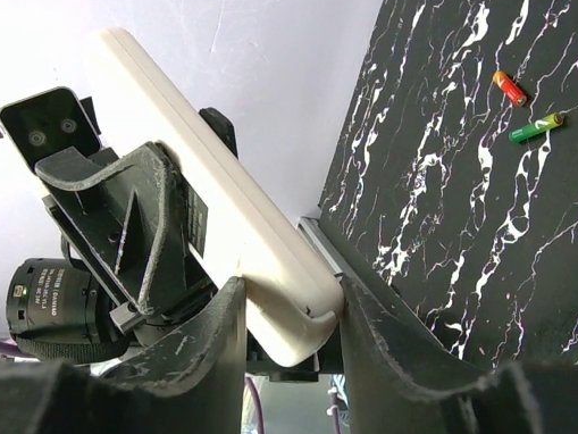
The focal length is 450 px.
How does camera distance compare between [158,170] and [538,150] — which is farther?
[538,150]

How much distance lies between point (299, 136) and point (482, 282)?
0.413m

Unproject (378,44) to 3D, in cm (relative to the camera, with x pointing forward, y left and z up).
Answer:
(63.0, -12.7, 24.3)

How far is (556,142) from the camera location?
0.337 meters

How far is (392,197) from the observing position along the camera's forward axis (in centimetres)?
53.8

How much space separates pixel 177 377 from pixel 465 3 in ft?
1.684

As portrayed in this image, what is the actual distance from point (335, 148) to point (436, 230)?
0.328 m

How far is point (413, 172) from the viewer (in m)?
0.506

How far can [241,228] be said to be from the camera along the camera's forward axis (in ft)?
0.432

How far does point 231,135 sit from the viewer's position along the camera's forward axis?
153mm

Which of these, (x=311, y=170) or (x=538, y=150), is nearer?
(x=538, y=150)

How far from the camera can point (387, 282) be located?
52.1cm

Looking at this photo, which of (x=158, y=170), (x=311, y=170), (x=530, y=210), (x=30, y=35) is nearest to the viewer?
(x=158, y=170)

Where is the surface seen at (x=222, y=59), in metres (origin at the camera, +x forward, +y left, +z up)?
(0.646, 0.096, 0.225)

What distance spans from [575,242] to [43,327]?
0.359 meters

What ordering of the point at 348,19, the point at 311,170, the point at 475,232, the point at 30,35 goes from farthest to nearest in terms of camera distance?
the point at 311,170
the point at 348,19
the point at 30,35
the point at 475,232

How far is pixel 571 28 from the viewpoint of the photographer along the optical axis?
0.341m

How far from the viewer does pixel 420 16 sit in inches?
21.32

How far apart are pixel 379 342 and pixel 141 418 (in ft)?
0.174

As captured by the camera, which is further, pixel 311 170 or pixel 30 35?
pixel 311 170

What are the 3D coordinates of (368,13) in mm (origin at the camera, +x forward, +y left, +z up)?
(665, -119, 304)

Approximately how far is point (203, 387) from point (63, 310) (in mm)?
232

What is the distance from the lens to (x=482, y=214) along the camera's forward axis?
39.7 centimetres
